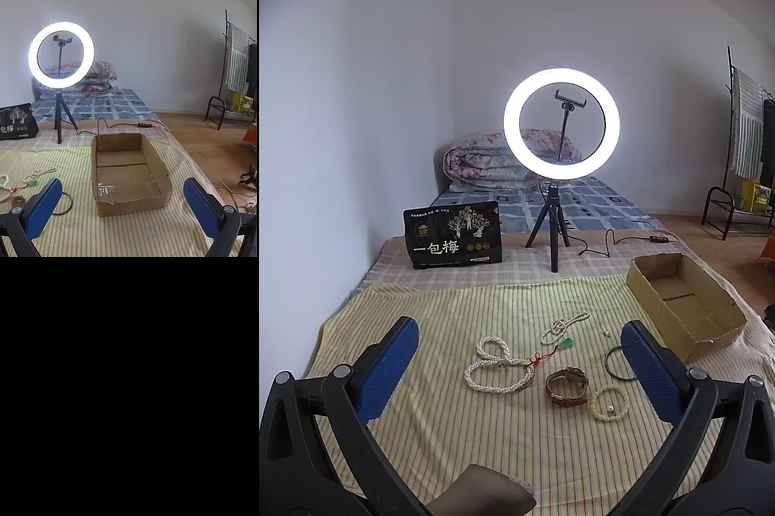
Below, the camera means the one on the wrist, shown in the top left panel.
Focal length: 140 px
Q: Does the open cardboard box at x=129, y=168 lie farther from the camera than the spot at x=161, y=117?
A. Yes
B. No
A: B
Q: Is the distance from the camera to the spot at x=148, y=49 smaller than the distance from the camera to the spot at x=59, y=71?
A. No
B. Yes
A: A
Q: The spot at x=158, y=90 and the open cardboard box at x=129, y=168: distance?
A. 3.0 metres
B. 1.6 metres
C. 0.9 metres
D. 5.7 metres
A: B
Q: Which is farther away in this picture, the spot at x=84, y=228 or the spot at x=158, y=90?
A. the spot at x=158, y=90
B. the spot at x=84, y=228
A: A
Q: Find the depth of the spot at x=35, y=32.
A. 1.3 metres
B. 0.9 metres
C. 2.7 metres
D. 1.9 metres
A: B
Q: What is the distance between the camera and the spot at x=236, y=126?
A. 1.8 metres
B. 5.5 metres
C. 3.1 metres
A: A
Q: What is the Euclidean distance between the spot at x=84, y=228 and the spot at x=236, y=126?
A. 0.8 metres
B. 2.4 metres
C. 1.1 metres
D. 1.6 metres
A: B
